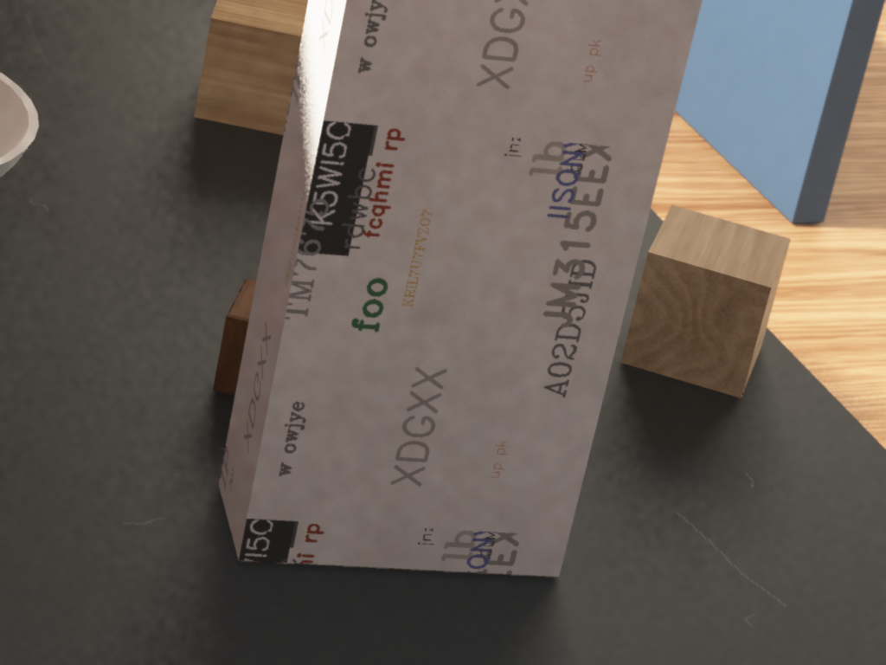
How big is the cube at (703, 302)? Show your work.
True span ≈ 5.2 cm
Opposite edges: (681, 379), (727, 221)
Apparent span = √((727 − 681)² + (379 − 221)²) = 165 px
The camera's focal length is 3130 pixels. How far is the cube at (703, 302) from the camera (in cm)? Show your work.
Depth = focal length × true span ÷ apparent span = 3130 × 5.2 ÷ 165 = 98.6 cm
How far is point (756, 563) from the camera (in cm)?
86.2
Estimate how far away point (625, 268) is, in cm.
79.1
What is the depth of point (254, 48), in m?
1.037
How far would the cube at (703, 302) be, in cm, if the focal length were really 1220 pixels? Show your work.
Depth = focal length × true span ÷ apparent span = 1220 × 5.2 ÷ 165 = 38.4 cm
